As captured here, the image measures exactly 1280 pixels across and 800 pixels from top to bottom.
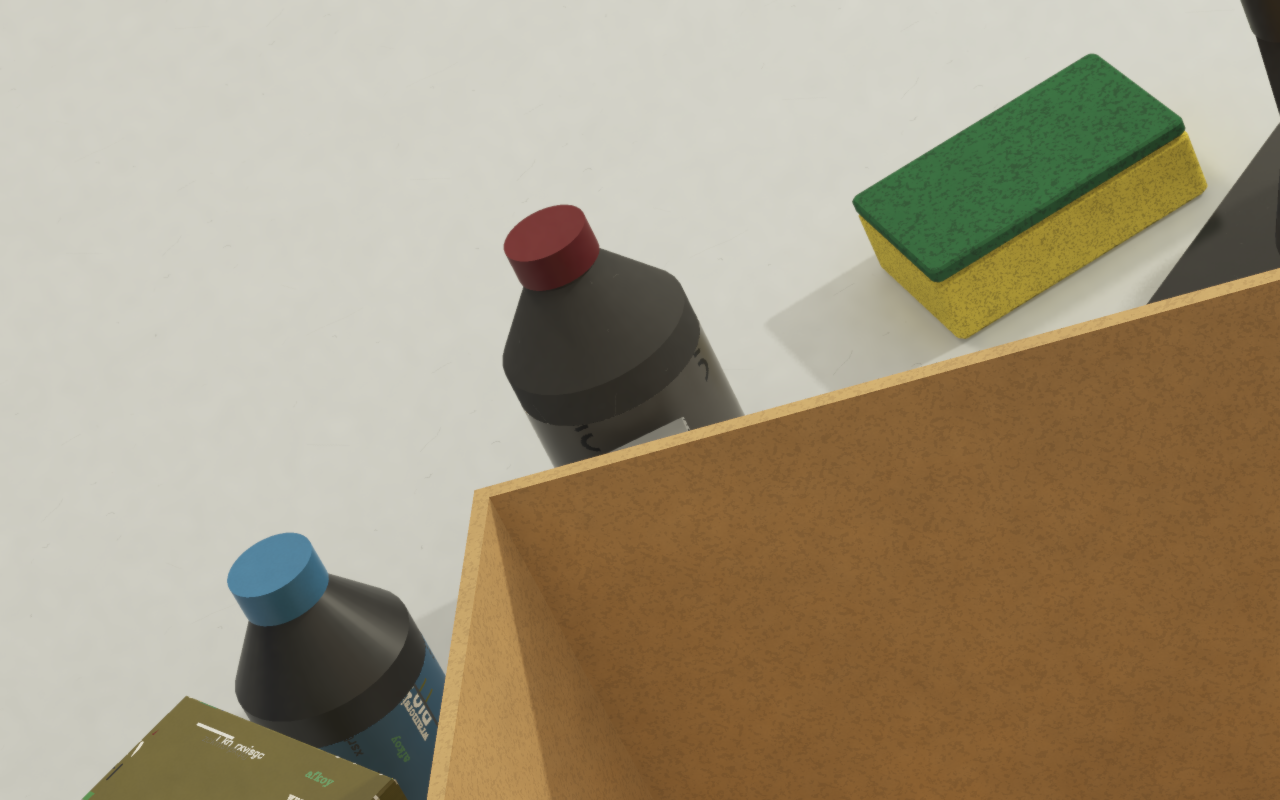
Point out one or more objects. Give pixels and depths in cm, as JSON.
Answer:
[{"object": "bottle", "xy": [335, 663], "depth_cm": 128.4}]

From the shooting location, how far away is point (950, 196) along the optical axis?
58.09 inches

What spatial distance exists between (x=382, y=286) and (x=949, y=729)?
552 millimetres

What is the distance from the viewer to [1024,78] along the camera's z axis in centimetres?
158.1

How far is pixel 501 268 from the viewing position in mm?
1623

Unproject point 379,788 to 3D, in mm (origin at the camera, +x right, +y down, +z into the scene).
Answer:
(-74, 110, 1135)

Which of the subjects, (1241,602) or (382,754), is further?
(382,754)

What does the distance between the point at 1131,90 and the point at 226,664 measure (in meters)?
0.397

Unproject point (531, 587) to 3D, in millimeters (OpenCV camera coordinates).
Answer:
(-30, 53, 1123)

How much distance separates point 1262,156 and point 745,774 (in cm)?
40.7

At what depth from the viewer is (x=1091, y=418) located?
1078mm

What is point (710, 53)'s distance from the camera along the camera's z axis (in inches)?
66.52

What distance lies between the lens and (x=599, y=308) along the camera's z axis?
4.438ft

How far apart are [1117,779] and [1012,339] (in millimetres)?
321

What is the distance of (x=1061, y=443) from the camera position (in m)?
1.084

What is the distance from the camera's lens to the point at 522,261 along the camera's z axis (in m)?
1.347

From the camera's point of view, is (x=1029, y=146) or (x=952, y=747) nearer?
(x=952, y=747)

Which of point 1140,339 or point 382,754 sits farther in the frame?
point 382,754
